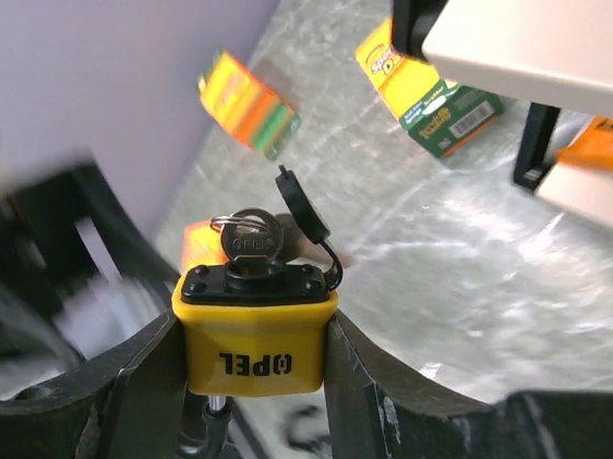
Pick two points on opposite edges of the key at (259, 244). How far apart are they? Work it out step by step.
Physical span ≈ 2.0 cm
Endpoints: (230, 220), (276, 258)
Span in the image = √((276 − 230)² + (258 − 220)²) = 60 px
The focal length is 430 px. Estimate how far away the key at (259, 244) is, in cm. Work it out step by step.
Distance from the camera = focal length × physical span / span in the image = 430 × 2.0 / 60 = 14.3 cm
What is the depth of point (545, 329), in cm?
32.7
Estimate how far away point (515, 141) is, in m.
0.369
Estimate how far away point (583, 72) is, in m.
0.137
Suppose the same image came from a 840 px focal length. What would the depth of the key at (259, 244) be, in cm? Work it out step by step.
Distance from the camera = focal length × physical span / span in the image = 840 × 2.0 / 60 = 28.0 cm
